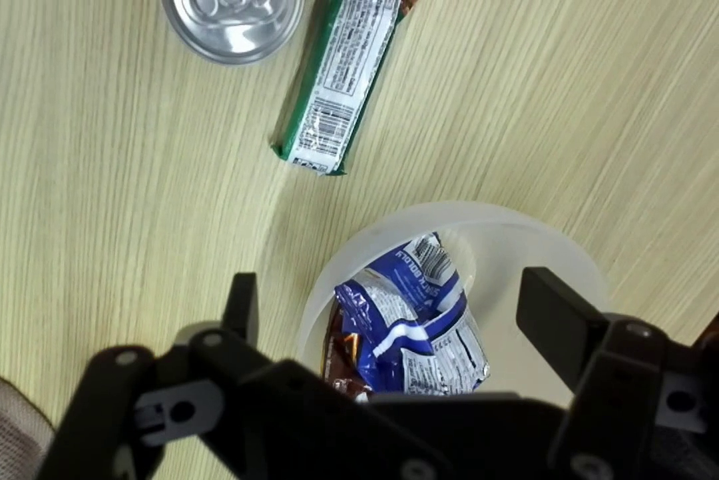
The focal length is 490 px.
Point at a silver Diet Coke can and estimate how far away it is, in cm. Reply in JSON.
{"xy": [235, 31], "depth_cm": 18.7}
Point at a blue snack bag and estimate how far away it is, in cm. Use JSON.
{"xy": [401, 299], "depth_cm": 27.2}
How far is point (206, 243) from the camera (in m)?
0.35
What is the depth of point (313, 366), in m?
0.32
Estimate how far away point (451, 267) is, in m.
0.34
